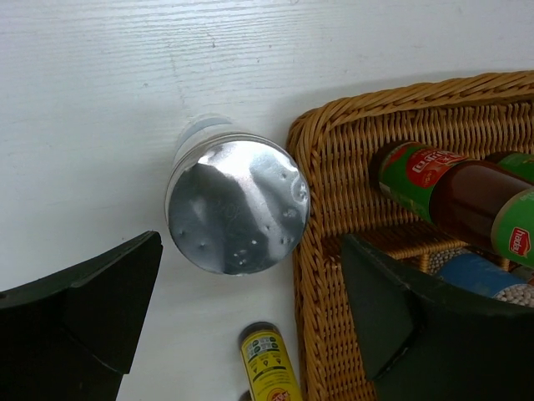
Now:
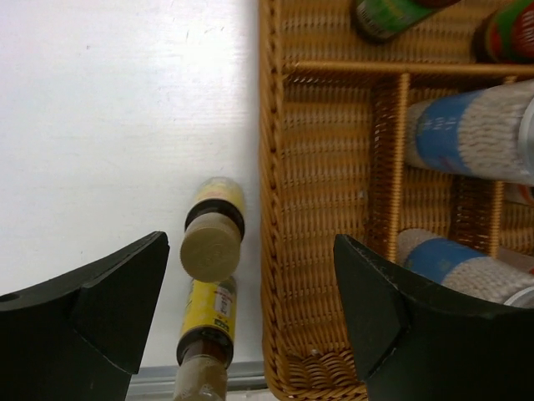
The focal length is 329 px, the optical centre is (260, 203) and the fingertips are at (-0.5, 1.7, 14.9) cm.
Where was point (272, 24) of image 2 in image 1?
[311, 223]
